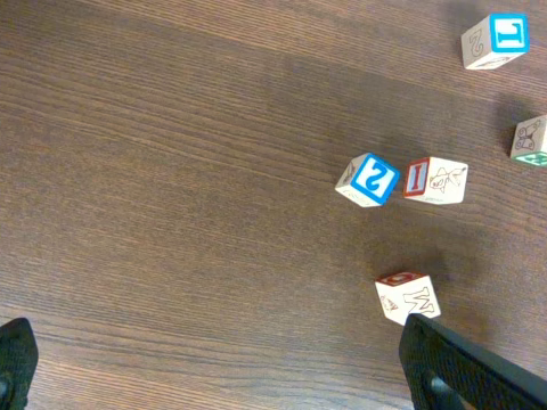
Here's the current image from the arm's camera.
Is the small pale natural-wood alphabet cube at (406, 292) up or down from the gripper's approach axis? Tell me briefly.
You'd move down.

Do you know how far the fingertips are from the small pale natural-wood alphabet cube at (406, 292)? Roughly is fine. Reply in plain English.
Around 23 centimetres to the small pale natural-wood alphabet cube at (406, 292).

